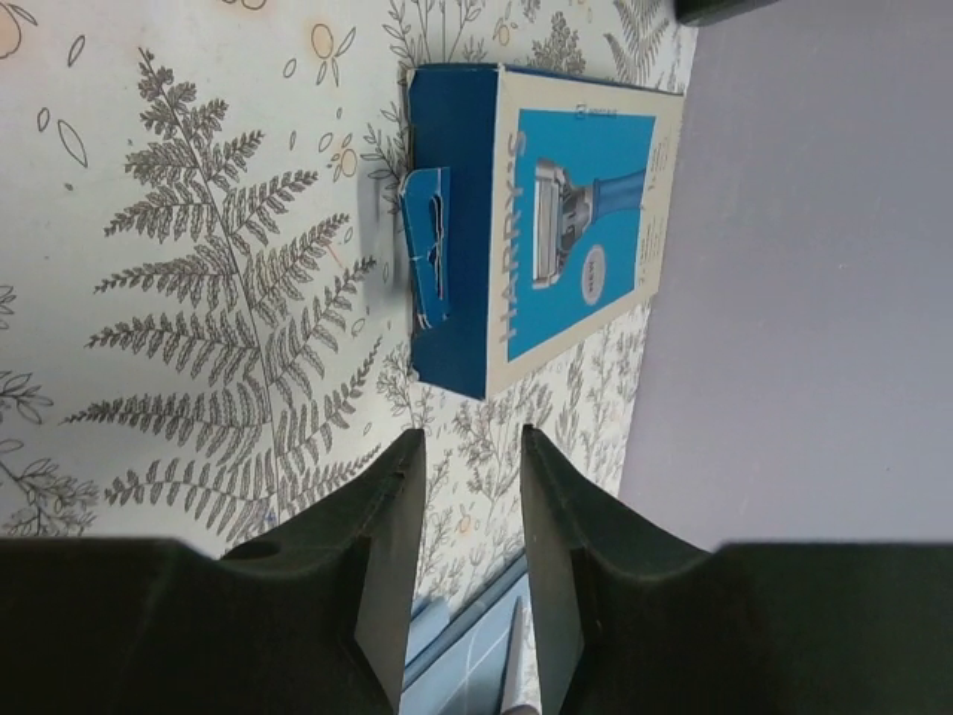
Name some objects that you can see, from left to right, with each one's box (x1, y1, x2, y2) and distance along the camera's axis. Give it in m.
1. blue and white box: [401, 64, 683, 399]; 0.215 m
2. blue plastic object: [401, 569, 530, 715]; 0.333 m
3. blue plastic object: [404, 554, 527, 693]; 0.313 m

